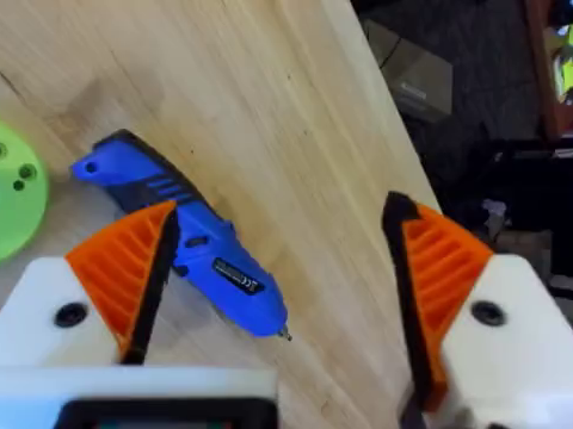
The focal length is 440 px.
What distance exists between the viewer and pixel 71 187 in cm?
28.2

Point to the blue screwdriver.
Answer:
(185, 257)

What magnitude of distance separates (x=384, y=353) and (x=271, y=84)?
1.076ft

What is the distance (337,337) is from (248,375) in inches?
14.91

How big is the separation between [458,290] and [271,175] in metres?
0.28

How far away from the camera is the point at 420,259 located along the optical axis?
141 millimetres

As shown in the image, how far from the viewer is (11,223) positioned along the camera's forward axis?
0.24 metres

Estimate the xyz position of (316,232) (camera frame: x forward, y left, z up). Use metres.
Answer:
(0.439, -0.030, -0.018)

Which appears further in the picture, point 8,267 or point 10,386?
point 8,267

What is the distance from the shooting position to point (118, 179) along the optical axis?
0.26 meters

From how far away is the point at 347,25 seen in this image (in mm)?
477

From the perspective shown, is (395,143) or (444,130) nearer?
(395,143)

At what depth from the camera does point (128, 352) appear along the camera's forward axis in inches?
4.40

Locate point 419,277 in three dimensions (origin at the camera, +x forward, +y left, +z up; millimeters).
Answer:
(134, -40, -19)

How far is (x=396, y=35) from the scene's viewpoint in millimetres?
1912

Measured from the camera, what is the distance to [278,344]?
402mm

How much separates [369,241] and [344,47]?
0.21 metres
